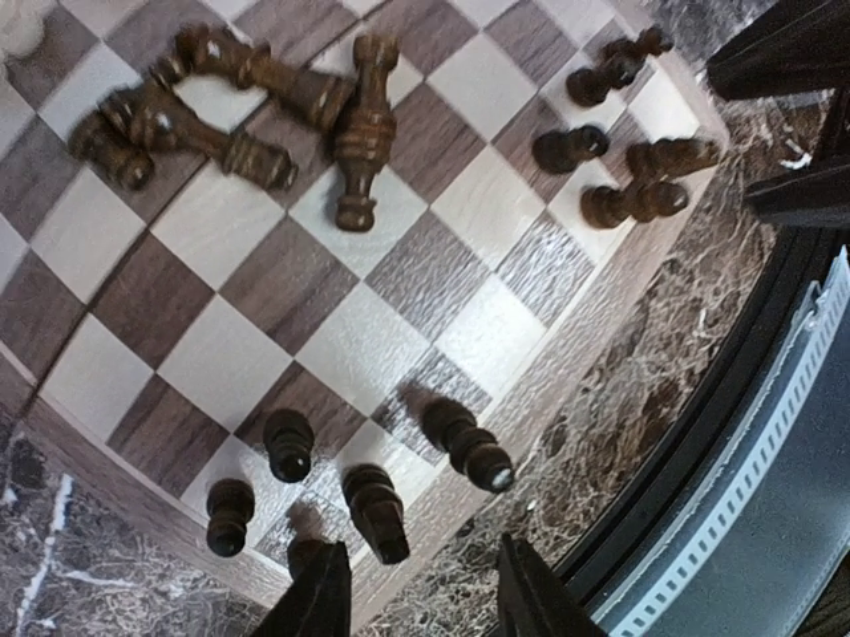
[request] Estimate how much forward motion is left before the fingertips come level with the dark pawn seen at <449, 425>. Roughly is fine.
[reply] 5 cm.
